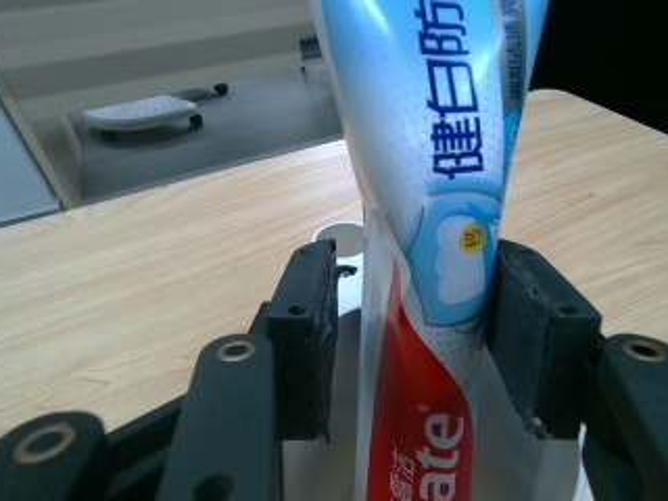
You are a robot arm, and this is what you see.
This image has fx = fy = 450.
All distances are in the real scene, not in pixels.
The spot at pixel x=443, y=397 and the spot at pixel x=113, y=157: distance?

~1918 millimeters

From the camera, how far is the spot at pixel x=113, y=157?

~1762 millimeters

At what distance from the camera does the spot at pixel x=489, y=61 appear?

~77 millimeters

